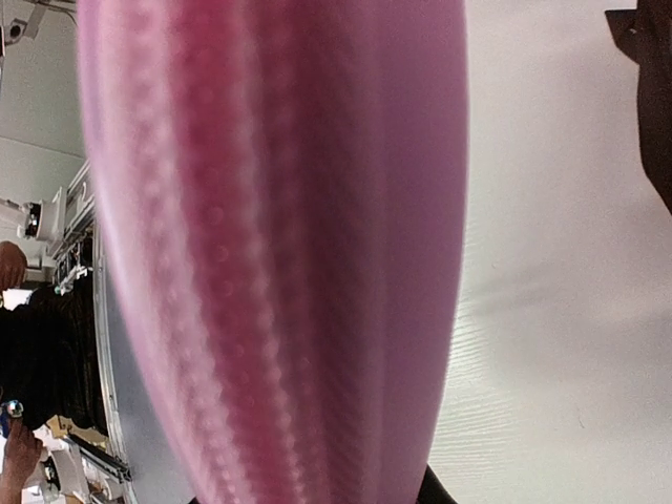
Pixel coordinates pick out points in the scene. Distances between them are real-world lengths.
Q1. If I drew a straight line from pixel (607, 103) to pixel (533, 195), how long would it be?
A1. 93 millimeters

Q2. the depth at pixel (614, 83)?
A2. 185 millimeters

Q3. For this image, determine the depth of pixel (634, 263).
A3. 175 millimeters

Q4. What depth would a depth sensor at the camera report for pixel (607, 103)?
A4. 189 millimeters

